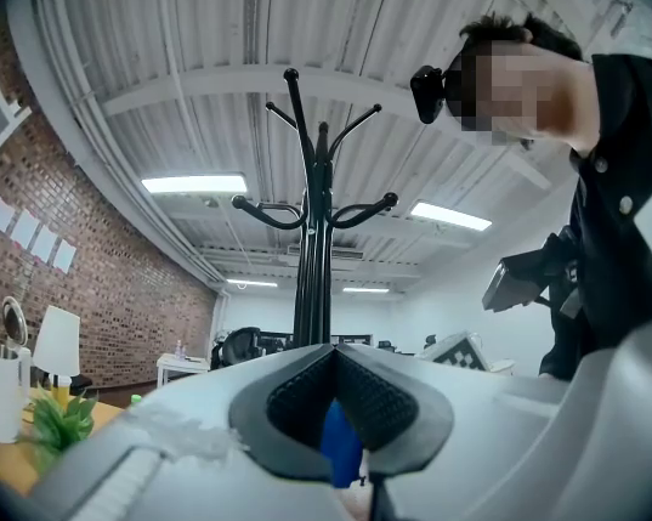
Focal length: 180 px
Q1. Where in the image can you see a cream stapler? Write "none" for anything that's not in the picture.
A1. none

